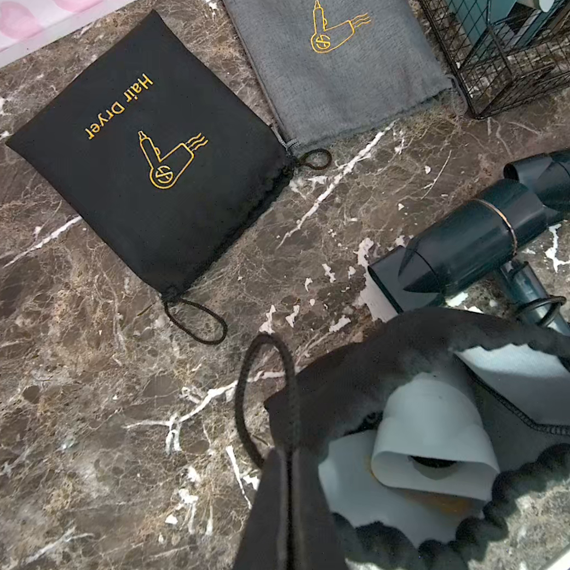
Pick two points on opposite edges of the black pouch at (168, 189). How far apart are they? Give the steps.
Physical size ≈ 19.8 cm
Endpoints: (108, 245), (252, 112)
Size in the image = sqrt((252 - 108)^2 + (245 - 112)^2) = 196 px
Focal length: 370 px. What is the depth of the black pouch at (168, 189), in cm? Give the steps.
Distance from the camera = focal length * physical size / size in the image = 370 * 19.8 / 196 = 37.4 cm
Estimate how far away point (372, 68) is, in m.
0.418
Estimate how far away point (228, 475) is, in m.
0.346
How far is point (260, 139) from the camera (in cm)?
39.1
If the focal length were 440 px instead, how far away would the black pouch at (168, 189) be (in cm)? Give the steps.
Distance from the camera = focal length * physical size / size in the image = 440 * 19.8 / 196 = 44.4 cm
